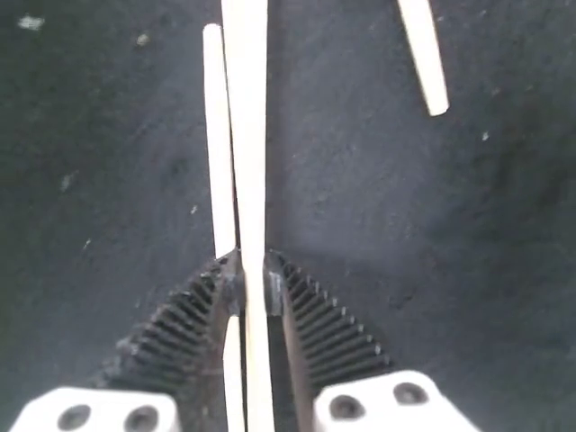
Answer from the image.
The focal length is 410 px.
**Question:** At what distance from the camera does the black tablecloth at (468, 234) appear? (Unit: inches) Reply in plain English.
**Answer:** Around 4.9 in.

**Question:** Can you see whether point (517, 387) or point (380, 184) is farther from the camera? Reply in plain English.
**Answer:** point (517, 387)

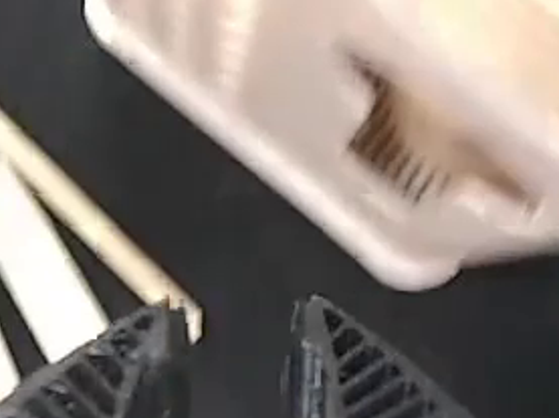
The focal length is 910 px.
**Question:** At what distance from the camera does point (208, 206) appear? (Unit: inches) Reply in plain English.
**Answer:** Around 10.4 in.

